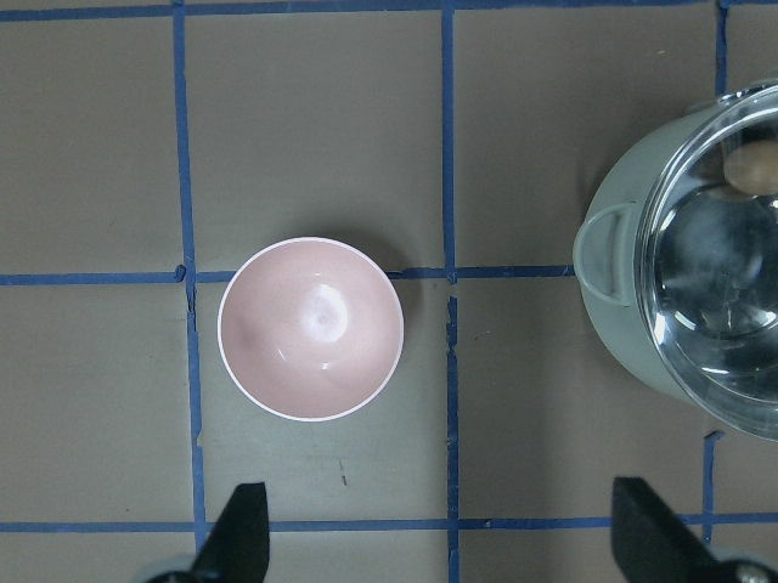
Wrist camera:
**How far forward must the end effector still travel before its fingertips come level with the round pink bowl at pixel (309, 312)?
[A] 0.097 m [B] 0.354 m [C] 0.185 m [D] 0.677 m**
[B] 0.354 m

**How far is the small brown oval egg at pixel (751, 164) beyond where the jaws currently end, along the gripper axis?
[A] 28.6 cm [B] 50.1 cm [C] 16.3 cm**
[A] 28.6 cm

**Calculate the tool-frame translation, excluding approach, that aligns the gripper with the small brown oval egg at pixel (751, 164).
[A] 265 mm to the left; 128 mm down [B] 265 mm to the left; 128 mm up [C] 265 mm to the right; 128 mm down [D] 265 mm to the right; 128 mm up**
[D] 265 mm to the right; 128 mm up

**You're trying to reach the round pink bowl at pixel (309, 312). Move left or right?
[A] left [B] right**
[A] left

